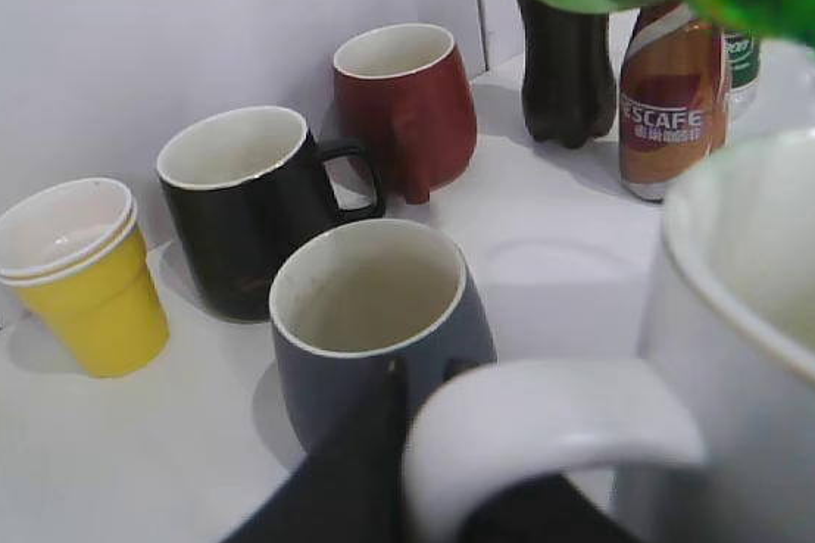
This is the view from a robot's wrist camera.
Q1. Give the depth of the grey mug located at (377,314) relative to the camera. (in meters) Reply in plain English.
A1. The grey mug located at (377,314) is at a depth of 0.324 m.

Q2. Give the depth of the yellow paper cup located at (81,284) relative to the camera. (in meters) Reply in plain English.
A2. The yellow paper cup located at (81,284) is at a depth of 0.338 m.

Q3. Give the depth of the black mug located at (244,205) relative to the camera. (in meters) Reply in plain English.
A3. The black mug located at (244,205) is at a depth of 0.361 m.

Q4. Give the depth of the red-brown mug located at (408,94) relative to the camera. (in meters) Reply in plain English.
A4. The red-brown mug located at (408,94) is at a depth of 0.431 m.

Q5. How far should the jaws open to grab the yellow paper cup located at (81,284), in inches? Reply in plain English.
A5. The real width of the yellow paper cup located at (81,284) is roughly 2.5 in.

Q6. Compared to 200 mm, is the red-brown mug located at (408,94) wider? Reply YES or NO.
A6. NO

